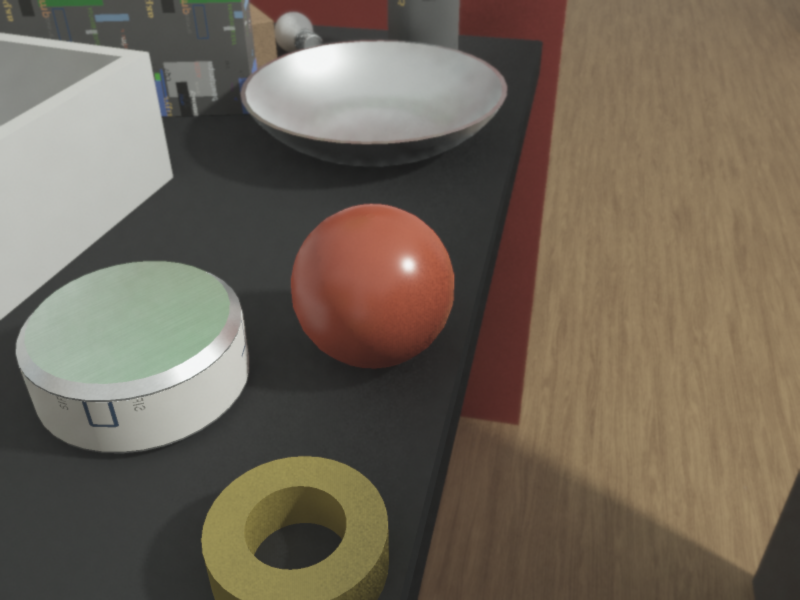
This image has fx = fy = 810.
Q: Estimate the extra distance from the camera to the bowl located at (374, 100) compared with the ball located at (372, 286).
Options: 256 mm | 128 mm
A: 256 mm
Q: Depth ordering question: the bulb located at (295, 33) in front of the spot at pixel (340, 409) relative to the camera?
Options: No | Yes
A: No
Q: closer one? the spot at pixel (579, 123) / the spot at pixel (498, 297)
Options: the spot at pixel (498, 297) | the spot at pixel (579, 123)
A: the spot at pixel (498, 297)
Q: Estimate the distance between the camera and the spot at pixel (160, 23).
Options: 57 mm | 511 mm | 246 mm | 118 mm
A: 511 mm
Q: Distance from camera to the spot at pixel (643, 416) minus distance to the spot at pixel (753, 559): what is it?
Options: 141 mm | 206 mm
A: 206 mm
